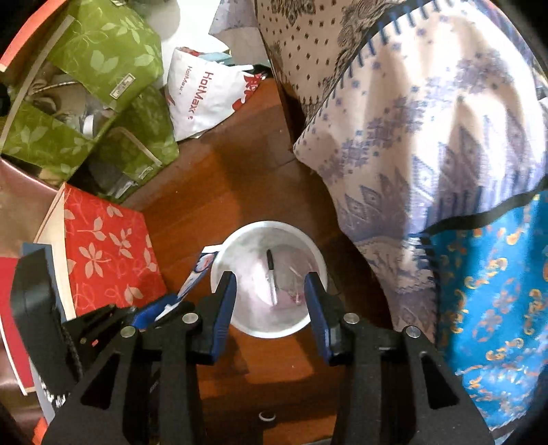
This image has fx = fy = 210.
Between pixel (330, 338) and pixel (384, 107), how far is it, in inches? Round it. Best guess: 4 in.
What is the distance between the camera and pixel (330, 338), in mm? Estimated at 69 mm.
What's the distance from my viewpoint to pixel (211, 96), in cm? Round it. Looks like 54 cm.
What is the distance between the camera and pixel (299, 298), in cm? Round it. Its depth is about 44 cm.
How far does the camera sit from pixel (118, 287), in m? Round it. It's 0.38 m away.
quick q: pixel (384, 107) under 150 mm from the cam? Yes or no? Yes.
